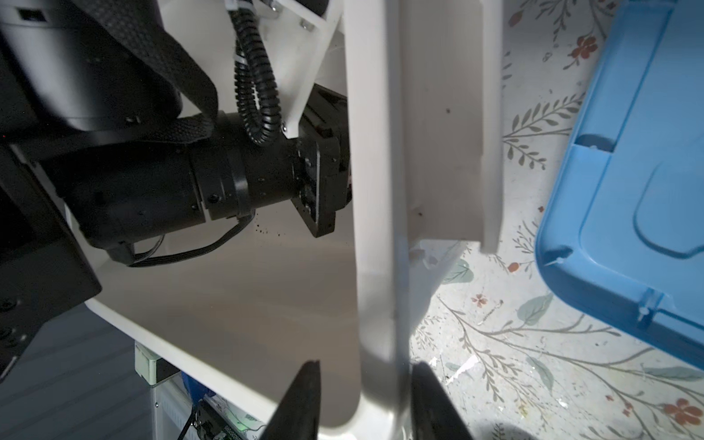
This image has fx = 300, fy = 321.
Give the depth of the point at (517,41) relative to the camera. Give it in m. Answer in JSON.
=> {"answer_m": 0.198}
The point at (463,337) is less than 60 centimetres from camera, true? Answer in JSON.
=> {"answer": true}
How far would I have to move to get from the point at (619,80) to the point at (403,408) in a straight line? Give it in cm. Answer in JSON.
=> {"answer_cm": 20.6}
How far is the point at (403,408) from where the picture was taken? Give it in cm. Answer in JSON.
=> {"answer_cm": 9.0}
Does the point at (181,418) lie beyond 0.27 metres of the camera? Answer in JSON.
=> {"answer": true}
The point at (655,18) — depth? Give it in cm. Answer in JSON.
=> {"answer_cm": 15.3}
